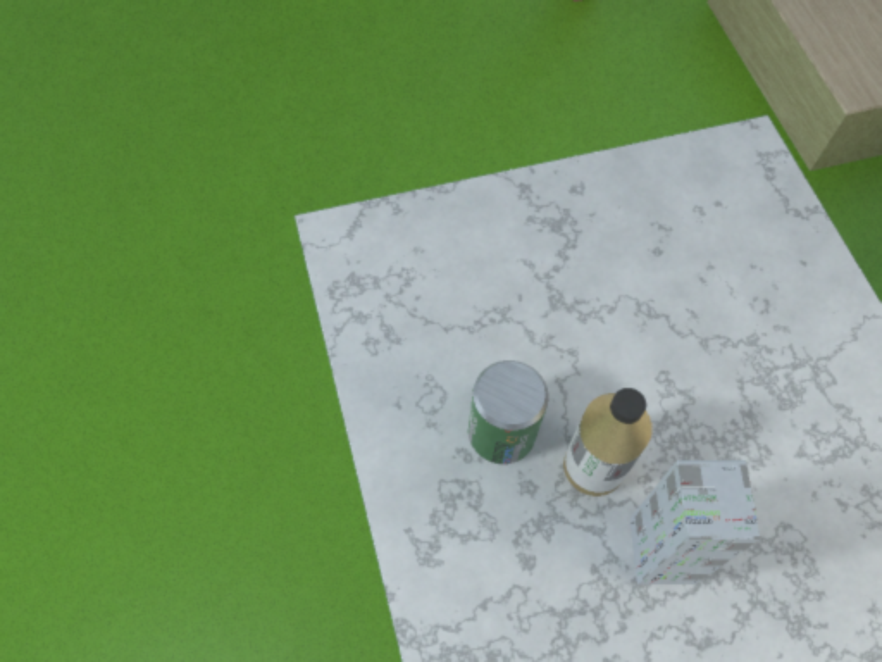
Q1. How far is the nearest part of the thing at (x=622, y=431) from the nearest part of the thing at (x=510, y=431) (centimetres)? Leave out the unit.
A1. 3.5

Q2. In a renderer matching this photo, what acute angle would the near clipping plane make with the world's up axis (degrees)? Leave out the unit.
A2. 62

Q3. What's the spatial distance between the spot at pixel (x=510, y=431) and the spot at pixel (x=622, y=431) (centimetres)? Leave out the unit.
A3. 10.9

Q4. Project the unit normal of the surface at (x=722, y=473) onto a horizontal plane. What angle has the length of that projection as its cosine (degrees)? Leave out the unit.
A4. 90

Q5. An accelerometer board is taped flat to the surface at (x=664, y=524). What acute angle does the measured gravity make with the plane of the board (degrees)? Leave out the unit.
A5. 0

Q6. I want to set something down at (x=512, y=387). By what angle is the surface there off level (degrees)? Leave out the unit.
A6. 0

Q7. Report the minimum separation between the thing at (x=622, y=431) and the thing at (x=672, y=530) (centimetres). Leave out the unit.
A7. 3.2

